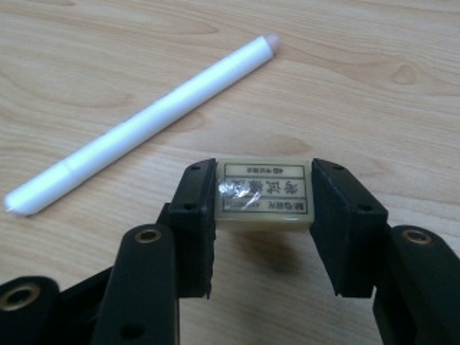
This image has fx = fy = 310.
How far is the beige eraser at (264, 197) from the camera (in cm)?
9.3
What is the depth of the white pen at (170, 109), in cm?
14.1
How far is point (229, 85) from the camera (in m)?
0.158
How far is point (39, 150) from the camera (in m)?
0.148
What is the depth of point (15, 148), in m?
0.149
